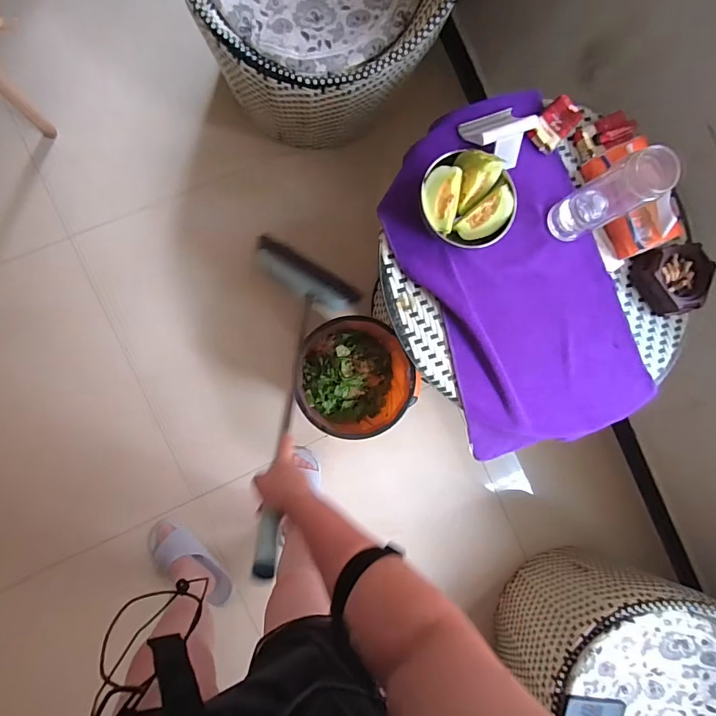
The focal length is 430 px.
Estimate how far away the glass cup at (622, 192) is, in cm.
64.2
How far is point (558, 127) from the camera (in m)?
0.705
